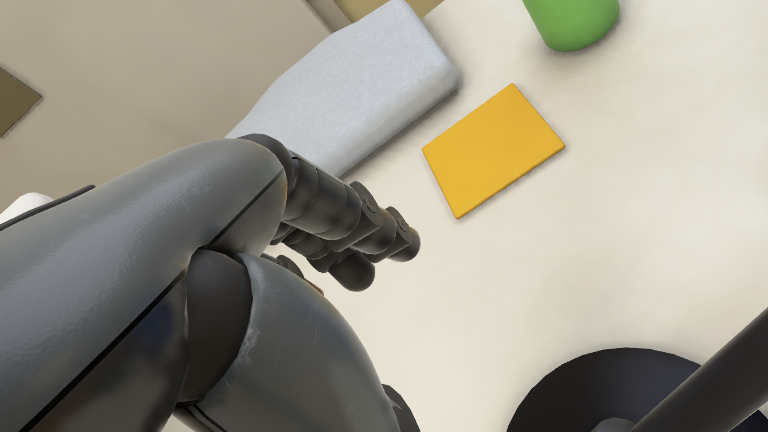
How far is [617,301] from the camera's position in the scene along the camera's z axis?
424 millimetres

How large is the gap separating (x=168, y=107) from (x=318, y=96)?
0.745 metres

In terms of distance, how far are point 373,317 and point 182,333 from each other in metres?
0.496

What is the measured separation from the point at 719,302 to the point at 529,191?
0.196m

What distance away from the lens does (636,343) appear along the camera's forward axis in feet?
1.311

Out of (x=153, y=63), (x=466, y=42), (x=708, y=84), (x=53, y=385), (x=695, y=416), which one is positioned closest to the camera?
(x=53, y=385)

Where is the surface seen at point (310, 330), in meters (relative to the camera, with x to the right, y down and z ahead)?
(-0.012, 0.019, 0.090)

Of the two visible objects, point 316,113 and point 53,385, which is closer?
point 53,385

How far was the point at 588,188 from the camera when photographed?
19.48 inches

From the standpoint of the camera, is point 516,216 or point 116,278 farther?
point 516,216

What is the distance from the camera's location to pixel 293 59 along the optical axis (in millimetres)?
1353

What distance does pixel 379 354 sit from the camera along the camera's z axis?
1.750 ft

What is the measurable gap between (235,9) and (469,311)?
3.344ft

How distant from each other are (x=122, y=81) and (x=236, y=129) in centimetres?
59.1

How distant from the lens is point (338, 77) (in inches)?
30.20

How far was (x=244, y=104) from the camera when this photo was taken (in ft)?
4.600

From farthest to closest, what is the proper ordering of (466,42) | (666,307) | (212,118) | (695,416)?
(212,118), (466,42), (666,307), (695,416)

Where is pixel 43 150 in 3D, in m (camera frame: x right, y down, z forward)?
(-0.847, -0.163, 1.359)

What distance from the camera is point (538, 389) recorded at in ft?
1.336

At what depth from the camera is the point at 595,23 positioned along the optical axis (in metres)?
0.568

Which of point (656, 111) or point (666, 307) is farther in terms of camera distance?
point (656, 111)

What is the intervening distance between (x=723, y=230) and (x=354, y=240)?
0.348 meters

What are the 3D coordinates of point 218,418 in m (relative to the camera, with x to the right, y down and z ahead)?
(-0.026, 0.031, 0.085)
